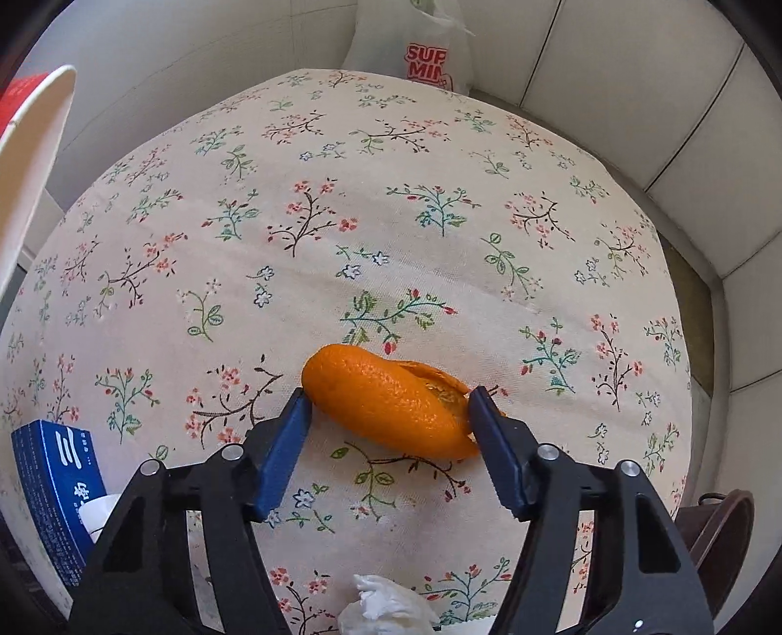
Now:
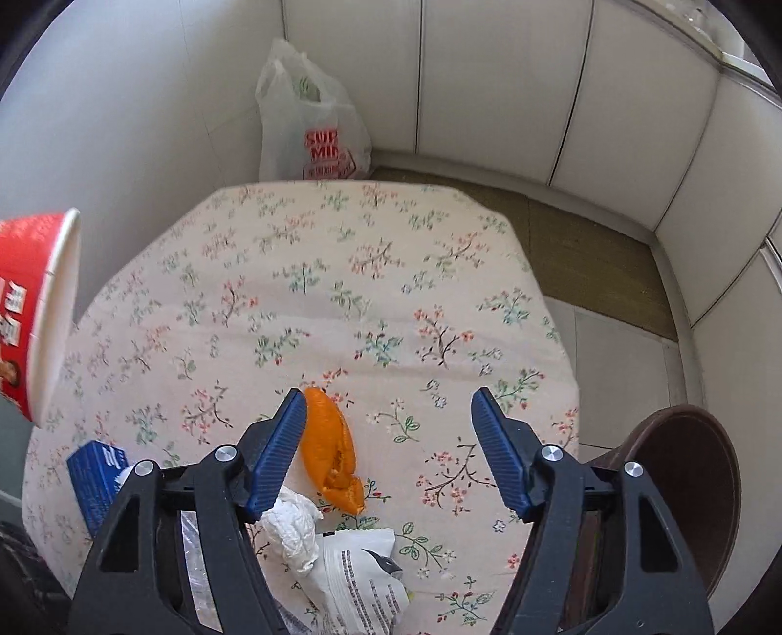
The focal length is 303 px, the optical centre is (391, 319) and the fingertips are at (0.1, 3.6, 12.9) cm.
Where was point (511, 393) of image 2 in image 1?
[657, 451]
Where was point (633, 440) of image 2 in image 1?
[719, 521]
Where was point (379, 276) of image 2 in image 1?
[547, 245]
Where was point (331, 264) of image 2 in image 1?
[481, 203]
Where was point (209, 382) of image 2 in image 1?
[246, 356]
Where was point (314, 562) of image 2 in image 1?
out of view
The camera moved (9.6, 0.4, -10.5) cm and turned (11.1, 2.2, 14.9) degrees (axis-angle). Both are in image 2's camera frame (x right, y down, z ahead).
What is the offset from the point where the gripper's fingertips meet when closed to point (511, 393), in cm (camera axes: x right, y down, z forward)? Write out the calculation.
In image 1: (657, 451)
Lens distortion: too large to triangulate
Estimated depth ≈ 22.3 cm
Right of the camera ≈ 9.6 cm
Down from the camera ≈ 5.9 cm
Offset = (right, down, depth) - fingertips = (9.6, 5.9, 22.3) - (0.1, 3.6, 12.9) = (9.5, 2.3, 9.4) cm
Would closing now pinch that exact spot? no
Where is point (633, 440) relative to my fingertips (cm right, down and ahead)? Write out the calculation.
In image 1: (719, 521)
Lens distortion: too large to triangulate
Estimated depth ≈ 16.4 cm
Right of the camera ≈ 18.9 cm
Down from the camera ≈ 9.5 cm
Offset = (right, down, depth) - fingertips = (18.9, 9.5, 16.4) - (0.1, 3.6, 12.9) = (18.8, 5.9, 3.5) cm
Would closing now pinch that exact spot? no
